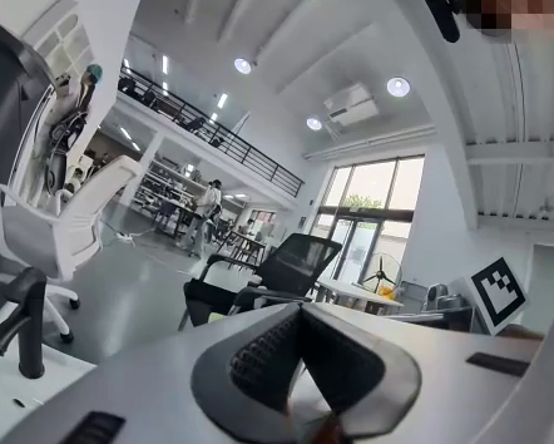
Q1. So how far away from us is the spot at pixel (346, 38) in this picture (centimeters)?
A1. 318 cm.

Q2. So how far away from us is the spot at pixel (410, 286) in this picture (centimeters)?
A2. 284 cm.

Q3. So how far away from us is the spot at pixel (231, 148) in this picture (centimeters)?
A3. 584 cm.

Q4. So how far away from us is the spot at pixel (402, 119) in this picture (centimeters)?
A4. 399 cm.

